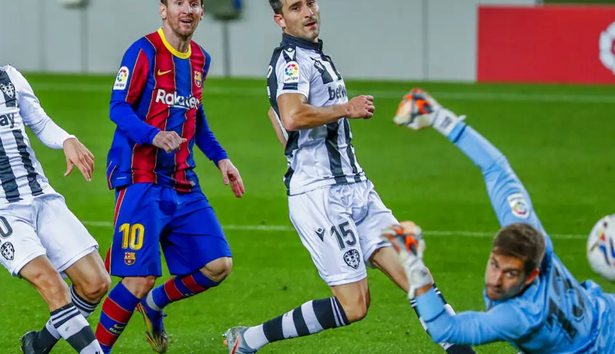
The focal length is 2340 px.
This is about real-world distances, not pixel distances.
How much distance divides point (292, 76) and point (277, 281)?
599 centimetres

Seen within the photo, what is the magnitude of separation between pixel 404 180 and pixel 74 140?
1405 cm

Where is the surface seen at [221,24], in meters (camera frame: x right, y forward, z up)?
(-1.82, 49.29, 3.23)

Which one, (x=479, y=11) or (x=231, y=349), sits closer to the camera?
(x=231, y=349)

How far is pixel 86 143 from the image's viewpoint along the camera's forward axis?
1255 inches

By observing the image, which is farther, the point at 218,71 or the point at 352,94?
the point at 218,71

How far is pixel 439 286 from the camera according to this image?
17.8m

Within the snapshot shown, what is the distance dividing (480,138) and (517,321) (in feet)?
3.57

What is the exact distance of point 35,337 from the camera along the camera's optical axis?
41.9ft

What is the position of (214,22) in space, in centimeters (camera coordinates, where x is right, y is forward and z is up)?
(-196, 4929, 326)

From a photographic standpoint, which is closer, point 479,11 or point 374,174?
point 374,174

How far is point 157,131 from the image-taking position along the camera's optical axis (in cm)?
1280

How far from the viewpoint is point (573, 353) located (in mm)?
9823

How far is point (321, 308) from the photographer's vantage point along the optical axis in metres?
12.7

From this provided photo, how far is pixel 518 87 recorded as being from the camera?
43875 mm

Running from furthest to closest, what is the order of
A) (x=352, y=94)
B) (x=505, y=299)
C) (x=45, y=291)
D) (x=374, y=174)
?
(x=352, y=94) → (x=374, y=174) → (x=45, y=291) → (x=505, y=299)

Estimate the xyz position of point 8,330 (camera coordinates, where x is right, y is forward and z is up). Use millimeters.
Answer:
(-1986, 15516, -1023)

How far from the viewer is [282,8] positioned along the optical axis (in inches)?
508

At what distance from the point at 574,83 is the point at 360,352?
29900 mm

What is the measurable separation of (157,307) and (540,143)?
18.1 meters

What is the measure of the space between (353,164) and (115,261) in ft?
4.80

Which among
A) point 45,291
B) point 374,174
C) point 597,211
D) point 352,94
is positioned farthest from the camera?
point 352,94

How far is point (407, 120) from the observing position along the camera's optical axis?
9926 millimetres
